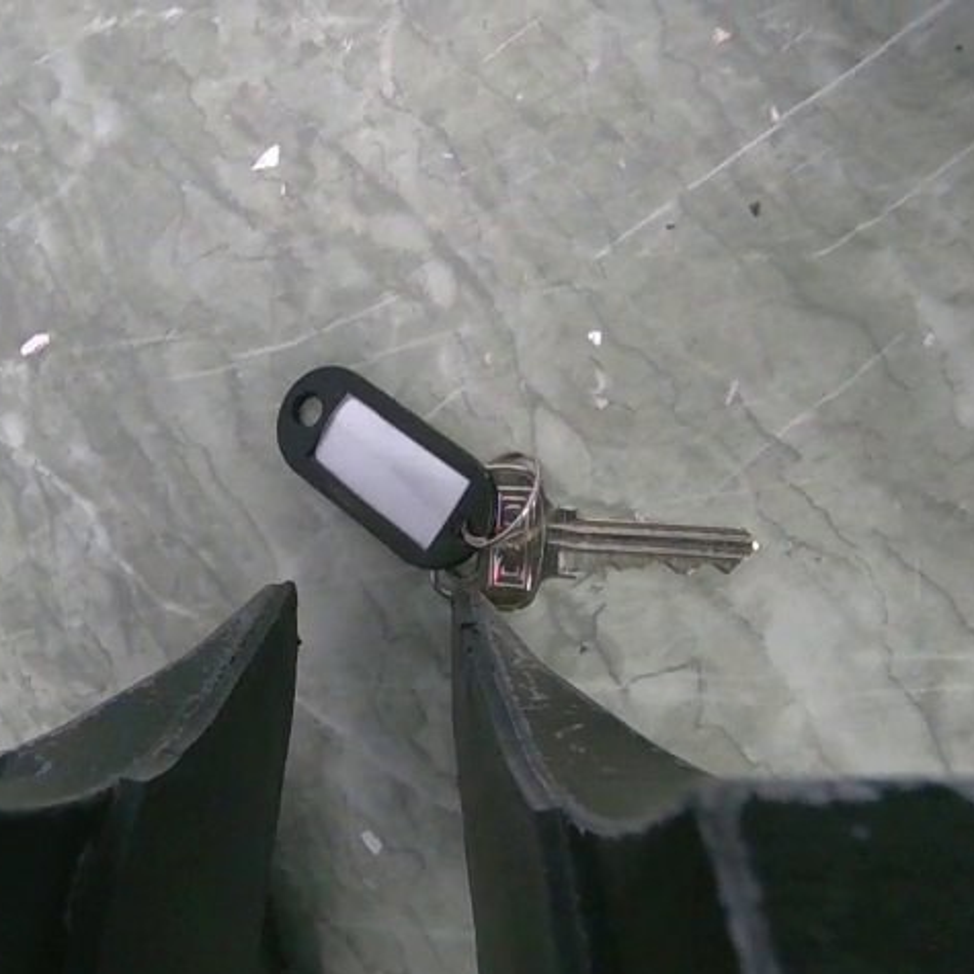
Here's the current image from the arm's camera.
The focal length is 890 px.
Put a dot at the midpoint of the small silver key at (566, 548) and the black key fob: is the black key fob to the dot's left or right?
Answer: left
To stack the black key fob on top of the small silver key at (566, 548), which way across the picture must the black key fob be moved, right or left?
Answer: right
